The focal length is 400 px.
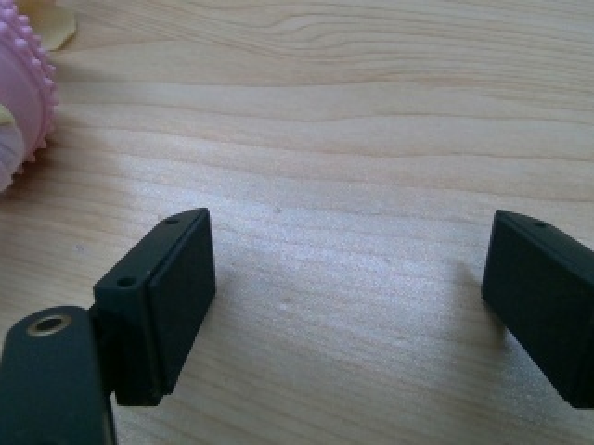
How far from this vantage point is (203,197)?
0.384 feet

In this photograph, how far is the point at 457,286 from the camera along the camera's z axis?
101 mm

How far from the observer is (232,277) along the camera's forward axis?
10.5cm

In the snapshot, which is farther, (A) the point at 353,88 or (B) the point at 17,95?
(A) the point at 353,88

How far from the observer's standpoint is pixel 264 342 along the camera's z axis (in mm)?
97

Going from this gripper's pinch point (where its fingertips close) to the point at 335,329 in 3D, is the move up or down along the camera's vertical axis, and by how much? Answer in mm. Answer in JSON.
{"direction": "down", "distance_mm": 19}

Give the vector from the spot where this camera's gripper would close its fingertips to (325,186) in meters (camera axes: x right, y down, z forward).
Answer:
(-0.006, -0.017, 0.005)

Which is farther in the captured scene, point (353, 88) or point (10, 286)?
point (353, 88)

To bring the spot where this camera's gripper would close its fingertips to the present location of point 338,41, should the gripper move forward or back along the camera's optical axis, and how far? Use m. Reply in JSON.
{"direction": "forward", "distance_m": 0.035}

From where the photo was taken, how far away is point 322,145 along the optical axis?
0.407 ft

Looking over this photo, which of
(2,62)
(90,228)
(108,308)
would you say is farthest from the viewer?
(90,228)

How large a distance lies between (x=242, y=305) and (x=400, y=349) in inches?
1.56

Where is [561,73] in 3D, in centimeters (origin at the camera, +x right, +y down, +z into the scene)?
(9.2, -5.2, 13.5)

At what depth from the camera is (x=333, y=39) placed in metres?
0.147

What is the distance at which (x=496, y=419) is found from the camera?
0.086 metres

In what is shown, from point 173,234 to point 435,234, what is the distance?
2.66 inches

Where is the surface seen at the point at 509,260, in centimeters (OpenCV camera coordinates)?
(4.2, 0.8, 7.8)

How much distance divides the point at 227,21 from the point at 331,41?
0.135 feet

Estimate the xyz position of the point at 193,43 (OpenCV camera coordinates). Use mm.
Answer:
(-38, -66, 149)

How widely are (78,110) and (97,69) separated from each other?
1.9 centimetres

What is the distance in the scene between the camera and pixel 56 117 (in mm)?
134

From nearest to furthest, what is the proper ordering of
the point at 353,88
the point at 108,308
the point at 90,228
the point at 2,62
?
1. the point at 108,308
2. the point at 2,62
3. the point at 90,228
4. the point at 353,88

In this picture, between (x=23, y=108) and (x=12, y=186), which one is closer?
(x=23, y=108)

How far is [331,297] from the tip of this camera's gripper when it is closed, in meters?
0.017

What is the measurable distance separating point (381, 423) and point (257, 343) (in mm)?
33

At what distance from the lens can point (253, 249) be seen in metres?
0.108
